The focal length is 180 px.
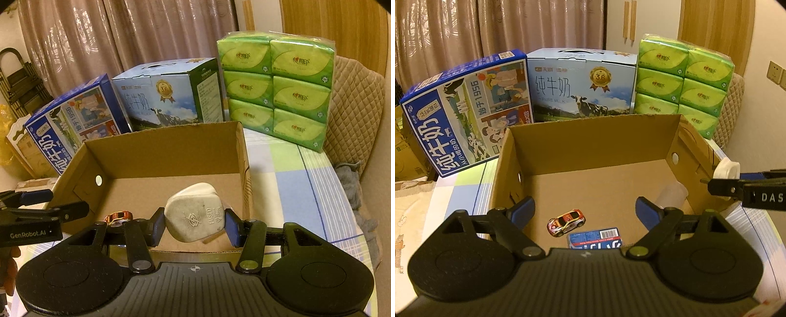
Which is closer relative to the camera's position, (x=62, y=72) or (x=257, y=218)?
(x=257, y=218)

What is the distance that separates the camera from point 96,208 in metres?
0.371

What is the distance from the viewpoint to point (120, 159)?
38.9 cm

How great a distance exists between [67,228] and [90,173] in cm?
14.4

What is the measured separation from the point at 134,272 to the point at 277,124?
45.0cm

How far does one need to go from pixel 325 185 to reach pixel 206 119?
31.1 centimetres

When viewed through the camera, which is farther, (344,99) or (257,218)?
(344,99)

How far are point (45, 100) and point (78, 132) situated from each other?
1635 millimetres

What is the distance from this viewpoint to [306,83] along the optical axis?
0.293m

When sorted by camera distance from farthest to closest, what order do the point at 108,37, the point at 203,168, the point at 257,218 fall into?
the point at 108,37
the point at 203,168
the point at 257,218

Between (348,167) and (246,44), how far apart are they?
62.0 centimetres

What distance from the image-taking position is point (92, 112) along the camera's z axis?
40.4cm

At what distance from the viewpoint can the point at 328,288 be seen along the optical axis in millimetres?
37

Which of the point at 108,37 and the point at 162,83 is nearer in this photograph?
the point at 162,83

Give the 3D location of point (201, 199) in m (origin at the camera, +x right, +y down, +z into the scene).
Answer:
(0.005, 0.020, 0.120)

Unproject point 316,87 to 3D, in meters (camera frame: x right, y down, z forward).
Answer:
(0.245, -0.163, 0.281)

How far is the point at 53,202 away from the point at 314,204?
496 mm

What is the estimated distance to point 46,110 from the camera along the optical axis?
353 millimetres

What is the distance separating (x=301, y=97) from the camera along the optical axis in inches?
12.67

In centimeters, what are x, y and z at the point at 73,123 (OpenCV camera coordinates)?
(-32.6, -12.2, 40.4)

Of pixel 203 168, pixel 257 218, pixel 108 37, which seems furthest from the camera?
pixel 108 37

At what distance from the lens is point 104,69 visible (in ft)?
3.845

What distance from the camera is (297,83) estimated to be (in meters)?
0.308
